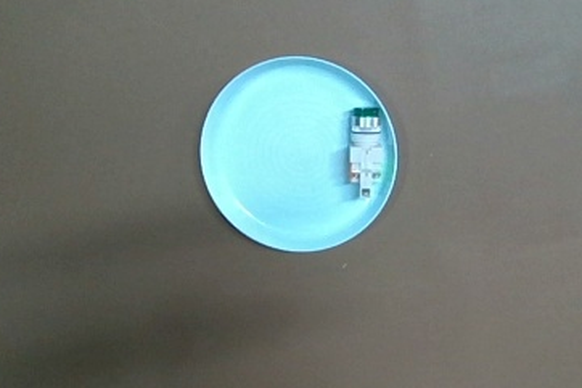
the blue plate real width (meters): 0.186
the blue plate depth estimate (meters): 0.596
